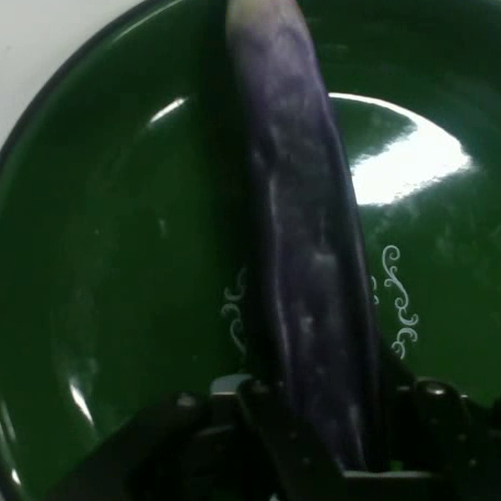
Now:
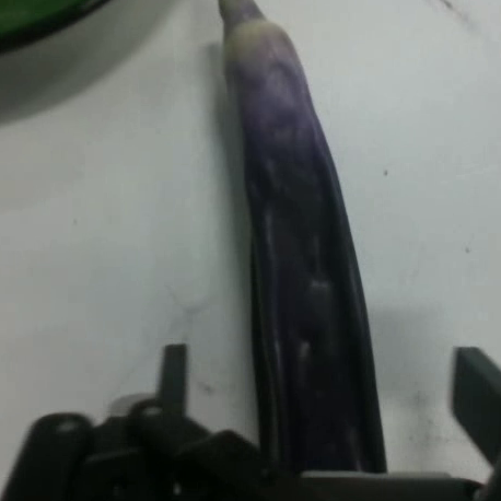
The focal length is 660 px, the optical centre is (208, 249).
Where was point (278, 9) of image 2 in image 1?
out of view
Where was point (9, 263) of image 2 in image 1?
out of view
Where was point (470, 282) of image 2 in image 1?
out of view
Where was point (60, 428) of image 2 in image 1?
on the gripper
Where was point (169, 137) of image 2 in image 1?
out of view
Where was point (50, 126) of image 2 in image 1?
out of view
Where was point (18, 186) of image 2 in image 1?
out of view
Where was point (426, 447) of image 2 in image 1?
out of view
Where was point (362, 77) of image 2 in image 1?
out of view
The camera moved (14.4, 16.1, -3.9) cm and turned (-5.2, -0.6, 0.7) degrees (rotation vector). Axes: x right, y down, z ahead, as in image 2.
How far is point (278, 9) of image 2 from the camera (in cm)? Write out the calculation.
Match in image 1: out of view, so can't triangulate
Depth ≈ 24.9 cm
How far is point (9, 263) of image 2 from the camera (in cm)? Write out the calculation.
Match in image 1: out of view, so can't triangulate
Depth ≈ 23.8 cm
